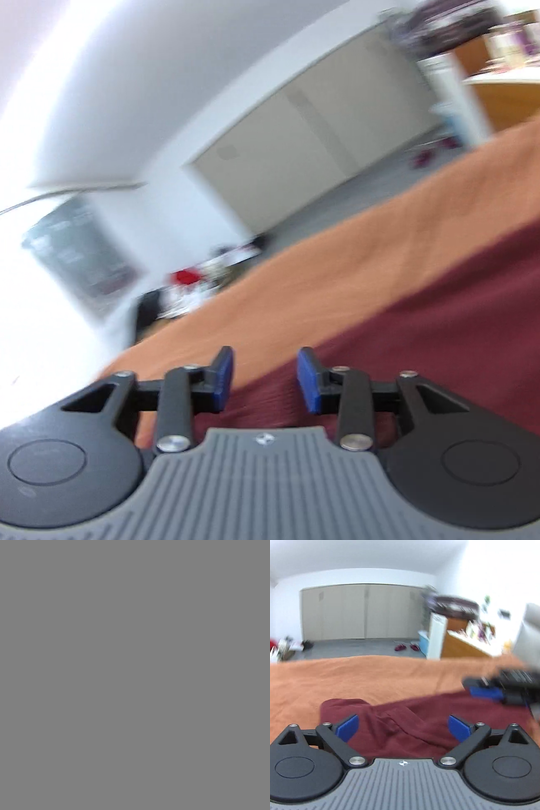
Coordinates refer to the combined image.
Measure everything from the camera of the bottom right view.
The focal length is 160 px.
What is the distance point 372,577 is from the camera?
2.387 metres

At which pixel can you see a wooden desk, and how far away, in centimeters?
(461, 644), 141.4 centimeters

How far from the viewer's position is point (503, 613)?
1.251 meters

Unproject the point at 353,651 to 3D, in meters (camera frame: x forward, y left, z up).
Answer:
(2.461, 0.848, 0.381)

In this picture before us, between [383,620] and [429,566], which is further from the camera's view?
[383,620]

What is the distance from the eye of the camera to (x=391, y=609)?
2.749m

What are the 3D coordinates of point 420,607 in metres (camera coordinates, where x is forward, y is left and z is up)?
(2.843, -0.299, 1.311)

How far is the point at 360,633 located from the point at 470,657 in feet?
7.227

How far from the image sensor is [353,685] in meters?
0.490

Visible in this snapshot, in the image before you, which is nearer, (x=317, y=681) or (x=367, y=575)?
(x=317, y=681)

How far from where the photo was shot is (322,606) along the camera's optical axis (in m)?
2.393

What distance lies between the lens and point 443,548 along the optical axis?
5.547 ft

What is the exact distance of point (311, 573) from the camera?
2.044m

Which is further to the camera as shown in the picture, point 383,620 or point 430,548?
point 383,620

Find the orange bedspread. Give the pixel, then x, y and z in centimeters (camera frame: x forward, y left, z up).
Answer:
[298,689], at (41.7, 34.2, -4.6)

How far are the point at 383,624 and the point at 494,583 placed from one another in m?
2.101

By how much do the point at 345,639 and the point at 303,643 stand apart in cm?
86.0

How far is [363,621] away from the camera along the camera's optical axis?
2738 mm

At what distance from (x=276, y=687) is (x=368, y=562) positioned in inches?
103.72
